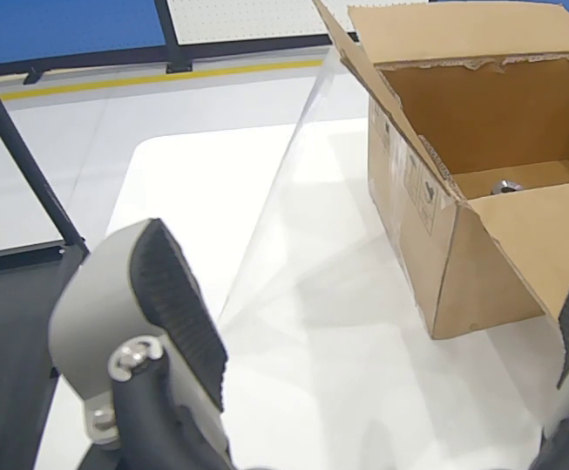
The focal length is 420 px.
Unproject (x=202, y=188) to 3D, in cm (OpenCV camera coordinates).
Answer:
(-10.3, -5.9, 56.7)

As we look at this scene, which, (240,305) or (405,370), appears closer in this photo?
(405,370)

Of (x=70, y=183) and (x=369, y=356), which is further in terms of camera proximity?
(x=70, y=183)

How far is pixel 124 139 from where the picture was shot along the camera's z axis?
6.527 ft

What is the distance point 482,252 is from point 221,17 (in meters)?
2.457

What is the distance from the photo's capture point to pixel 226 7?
233.0 cm

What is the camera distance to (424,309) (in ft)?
1.153

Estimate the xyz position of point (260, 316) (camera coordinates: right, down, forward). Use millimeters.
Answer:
(-22, 77, 406)

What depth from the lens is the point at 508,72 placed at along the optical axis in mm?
433

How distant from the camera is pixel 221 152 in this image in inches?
24.73

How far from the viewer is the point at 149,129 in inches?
80.47

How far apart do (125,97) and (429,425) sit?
2.375 m

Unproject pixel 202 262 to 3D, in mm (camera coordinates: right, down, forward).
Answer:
(-85, 29, 469)

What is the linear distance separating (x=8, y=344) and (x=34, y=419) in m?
0.154

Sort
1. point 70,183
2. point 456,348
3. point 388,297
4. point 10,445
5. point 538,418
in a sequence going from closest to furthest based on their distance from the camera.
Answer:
point 538,418 < point 456,348 < point 388,297 < point 10,445 < point 70,183

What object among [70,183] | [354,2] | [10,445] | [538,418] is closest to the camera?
[538,418]

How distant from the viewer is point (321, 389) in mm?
340

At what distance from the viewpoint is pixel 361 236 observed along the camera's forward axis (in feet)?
1.524

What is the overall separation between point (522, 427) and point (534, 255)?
170 mm

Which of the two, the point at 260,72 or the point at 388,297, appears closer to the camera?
the point at 388,297

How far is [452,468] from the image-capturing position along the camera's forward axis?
0.908ft

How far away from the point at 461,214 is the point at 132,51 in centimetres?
258.9

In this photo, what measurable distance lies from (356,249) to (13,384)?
0.520 m
